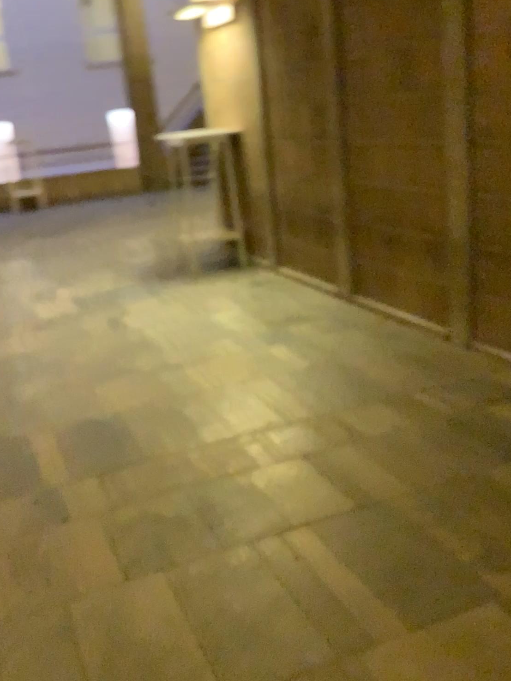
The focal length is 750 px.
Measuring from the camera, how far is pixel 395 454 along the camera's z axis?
2.95 m

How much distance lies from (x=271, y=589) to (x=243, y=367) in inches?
75.3

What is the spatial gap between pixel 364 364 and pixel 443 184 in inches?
39.6

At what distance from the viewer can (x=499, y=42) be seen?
10.9 ft

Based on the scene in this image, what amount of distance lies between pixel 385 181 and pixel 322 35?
946 millimetres

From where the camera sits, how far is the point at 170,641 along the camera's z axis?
2.04 metres

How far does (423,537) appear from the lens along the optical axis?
7.88 feet

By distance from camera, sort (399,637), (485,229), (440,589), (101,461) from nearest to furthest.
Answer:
1. (399,637)
2. (440,589)
3. (101,461)
4. (485,229)

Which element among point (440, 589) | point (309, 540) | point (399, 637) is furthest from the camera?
point (309, 540)

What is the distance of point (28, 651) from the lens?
2.06 m

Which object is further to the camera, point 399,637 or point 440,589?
point 440,589

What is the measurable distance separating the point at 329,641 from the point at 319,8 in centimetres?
366

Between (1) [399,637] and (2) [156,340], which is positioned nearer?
(1) [399,637]

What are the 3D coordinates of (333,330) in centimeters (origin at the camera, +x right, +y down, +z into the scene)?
(46, -6, 449)

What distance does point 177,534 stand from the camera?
2.56 meters

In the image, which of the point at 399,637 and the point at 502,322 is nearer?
the point at 399,637

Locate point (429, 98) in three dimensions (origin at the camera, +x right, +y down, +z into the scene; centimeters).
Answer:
(88, -123, 380)

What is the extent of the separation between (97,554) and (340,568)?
794 mm

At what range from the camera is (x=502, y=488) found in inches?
103

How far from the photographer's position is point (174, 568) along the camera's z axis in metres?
2.37

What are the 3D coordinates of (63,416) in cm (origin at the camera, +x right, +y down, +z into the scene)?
(-94, 37, 367)

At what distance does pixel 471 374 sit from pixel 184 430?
1.40 m

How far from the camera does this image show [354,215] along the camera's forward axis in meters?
4.66
